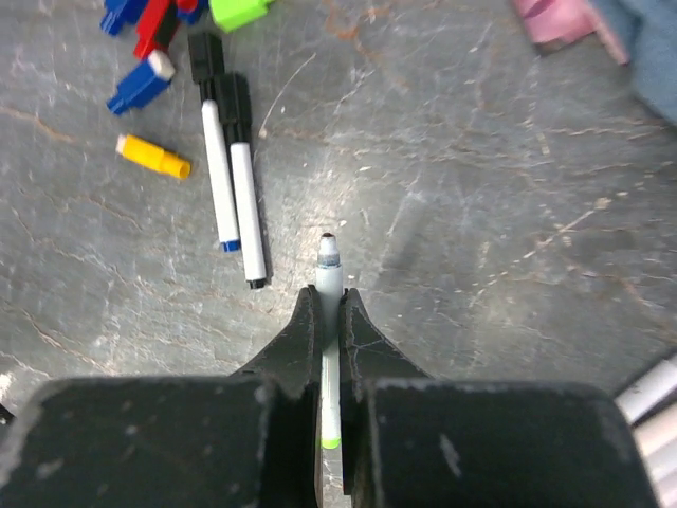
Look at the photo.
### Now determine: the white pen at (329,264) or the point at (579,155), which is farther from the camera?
That's the point at (579,155).

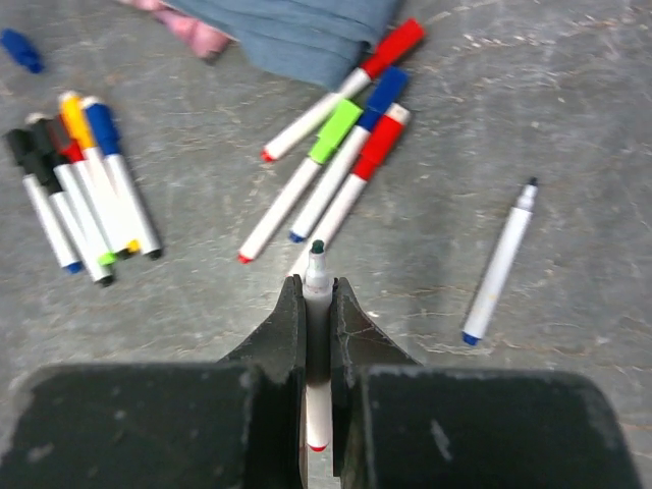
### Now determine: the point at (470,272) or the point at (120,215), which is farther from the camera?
That's the point at (120,215).

